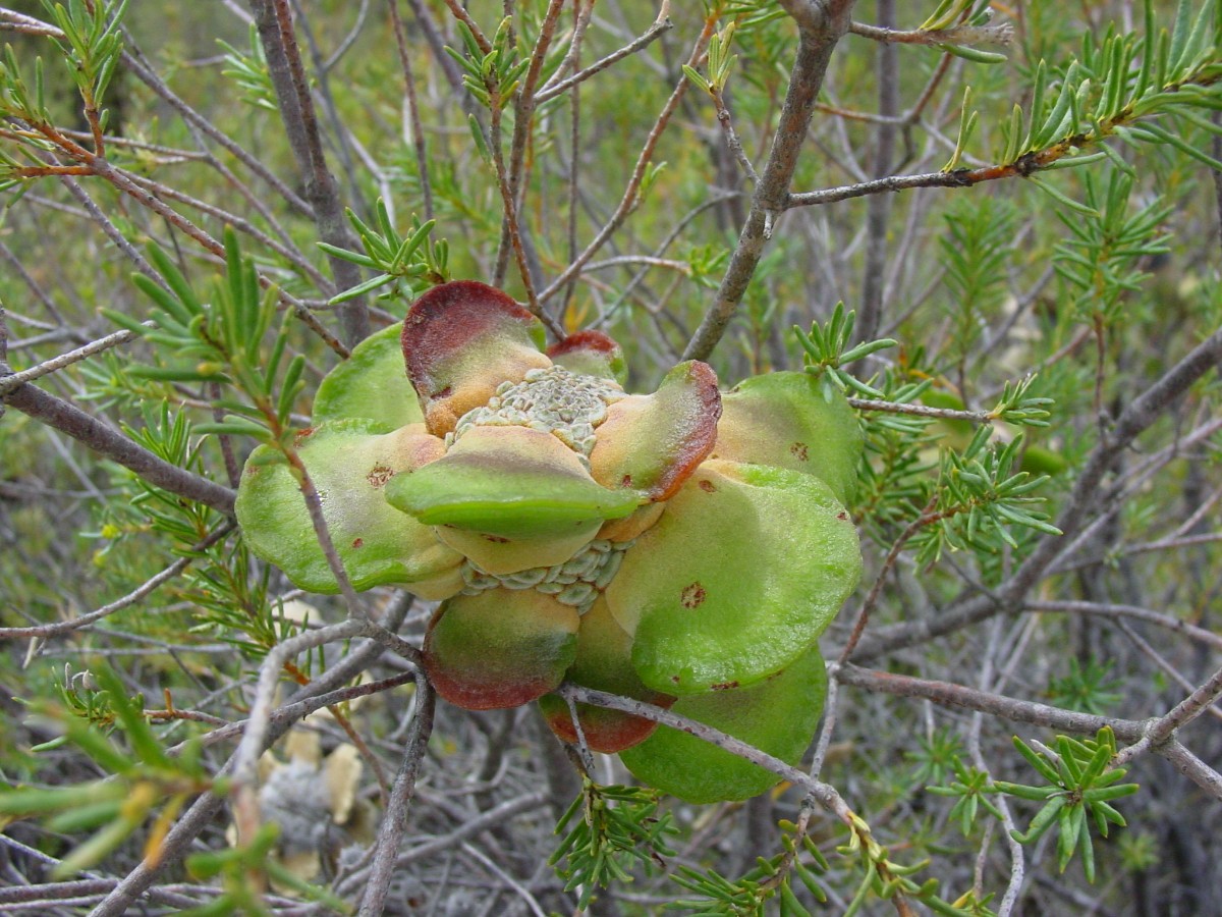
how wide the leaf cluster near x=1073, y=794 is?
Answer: 24 millimeters
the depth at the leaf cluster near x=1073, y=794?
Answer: 224 millimeters
